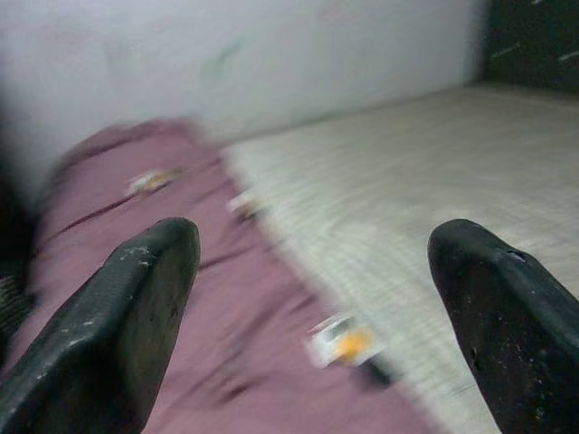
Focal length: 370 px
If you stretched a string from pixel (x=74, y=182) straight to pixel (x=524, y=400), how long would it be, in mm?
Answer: Best guess: 1133 mm.
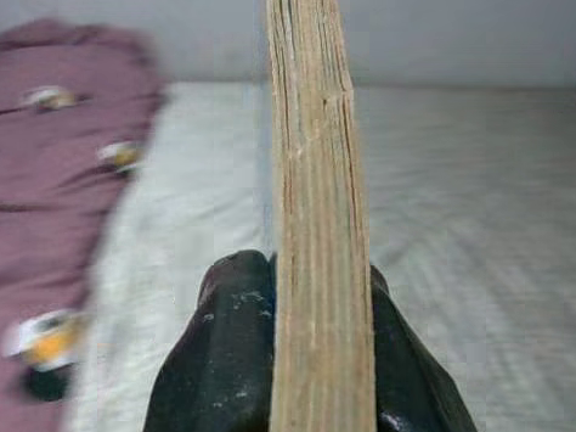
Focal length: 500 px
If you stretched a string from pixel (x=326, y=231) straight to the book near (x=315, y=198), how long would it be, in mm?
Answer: Best guess: 5 mm.
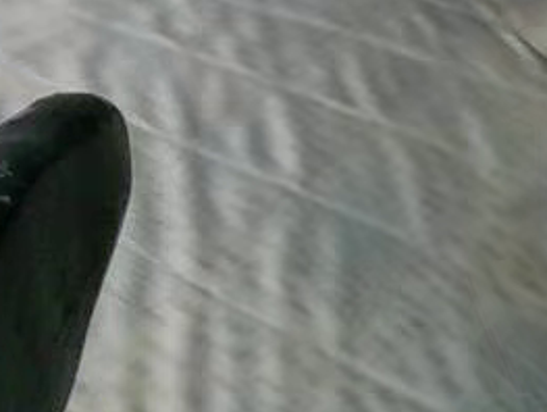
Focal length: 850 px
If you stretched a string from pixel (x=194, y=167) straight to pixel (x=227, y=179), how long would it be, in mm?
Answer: Best guess: 26 mm.
